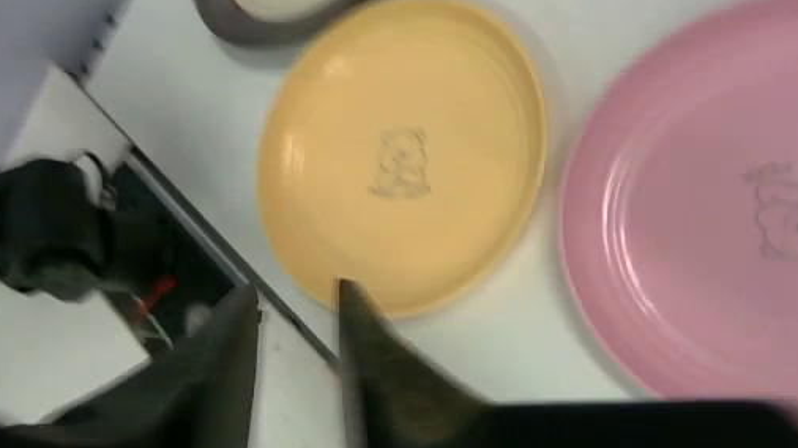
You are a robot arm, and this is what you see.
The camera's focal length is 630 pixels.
How far apart are the jaw tips and the yellow plate at (x=406, y=139)? No need to be exact. About 26 centimetres straight-line.
